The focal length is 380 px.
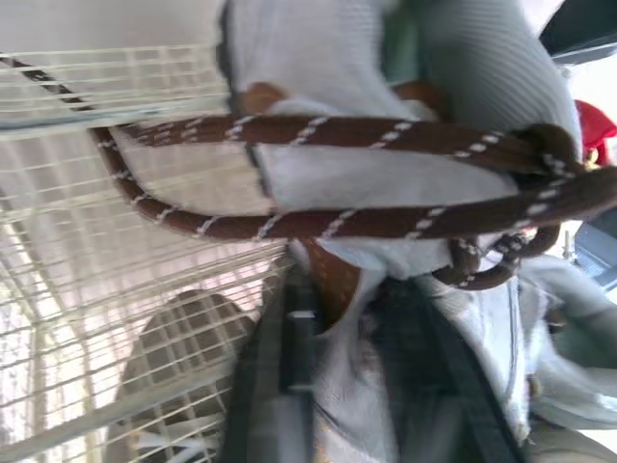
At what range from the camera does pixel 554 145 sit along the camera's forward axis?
6.3cm

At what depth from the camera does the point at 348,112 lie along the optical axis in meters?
0.069

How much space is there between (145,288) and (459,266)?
244 mm

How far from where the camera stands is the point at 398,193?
0.069 metres

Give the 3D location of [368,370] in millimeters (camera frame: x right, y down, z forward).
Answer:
(13, 30, 82)

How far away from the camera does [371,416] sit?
85 mm

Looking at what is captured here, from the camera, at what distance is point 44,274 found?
227mm

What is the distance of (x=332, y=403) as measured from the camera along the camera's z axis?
86 mm

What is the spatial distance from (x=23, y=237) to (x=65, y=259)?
26 millimetres

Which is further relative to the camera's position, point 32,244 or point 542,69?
point 32,244

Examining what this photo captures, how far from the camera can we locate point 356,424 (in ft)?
0.283

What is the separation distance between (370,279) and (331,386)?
2.8 centimetres

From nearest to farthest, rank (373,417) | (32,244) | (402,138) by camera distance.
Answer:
(402,138) < (373,417) < (32,244)

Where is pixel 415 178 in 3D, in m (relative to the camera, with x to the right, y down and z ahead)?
(0.019, -0.010, 0.067)

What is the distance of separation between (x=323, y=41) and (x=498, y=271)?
59 millimetres

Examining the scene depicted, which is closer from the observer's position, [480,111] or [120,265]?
[480,111]

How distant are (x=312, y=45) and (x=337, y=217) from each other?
3.2 cm

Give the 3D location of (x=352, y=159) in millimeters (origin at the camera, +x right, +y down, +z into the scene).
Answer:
(8, -13, 67)

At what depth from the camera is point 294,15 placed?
0.222ft

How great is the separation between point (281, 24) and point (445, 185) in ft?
0.138

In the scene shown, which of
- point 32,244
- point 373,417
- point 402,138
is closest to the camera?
point 402,138

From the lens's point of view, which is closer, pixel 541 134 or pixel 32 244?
pixel 541 134

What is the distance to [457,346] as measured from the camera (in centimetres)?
6.8
